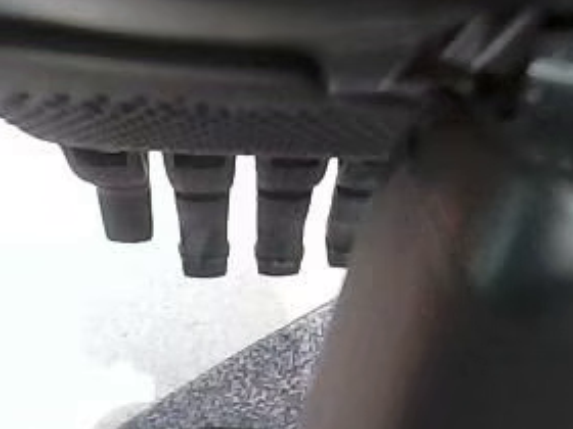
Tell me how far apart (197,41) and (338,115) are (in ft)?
0.073

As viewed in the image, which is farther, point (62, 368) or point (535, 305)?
point (62, 368)

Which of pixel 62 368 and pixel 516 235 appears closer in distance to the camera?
pixel 516 235

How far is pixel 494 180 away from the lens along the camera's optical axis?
72 millimetres

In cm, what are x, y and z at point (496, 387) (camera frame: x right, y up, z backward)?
(2.4, -2.0, -7.1)

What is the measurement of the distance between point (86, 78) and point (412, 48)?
0.117ft

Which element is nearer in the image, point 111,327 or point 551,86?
point 551,86

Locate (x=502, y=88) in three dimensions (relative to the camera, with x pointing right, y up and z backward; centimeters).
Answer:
(2.3, 1.3, -7.2)

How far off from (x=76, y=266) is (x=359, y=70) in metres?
0.523

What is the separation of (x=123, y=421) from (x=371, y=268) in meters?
0.472

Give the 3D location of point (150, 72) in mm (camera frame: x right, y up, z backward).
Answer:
(-15, 15, -71)

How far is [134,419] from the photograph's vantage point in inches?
19.68

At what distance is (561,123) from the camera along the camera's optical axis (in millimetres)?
70

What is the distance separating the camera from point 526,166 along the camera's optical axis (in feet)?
0.230

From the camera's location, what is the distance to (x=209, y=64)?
69 millimetres

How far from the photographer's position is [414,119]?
0.262 ft

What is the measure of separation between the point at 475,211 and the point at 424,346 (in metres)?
0.018

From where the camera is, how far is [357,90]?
0.242ft

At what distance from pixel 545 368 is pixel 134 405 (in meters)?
0.492

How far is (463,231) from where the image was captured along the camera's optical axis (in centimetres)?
7.3

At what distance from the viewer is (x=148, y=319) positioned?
0.547 m
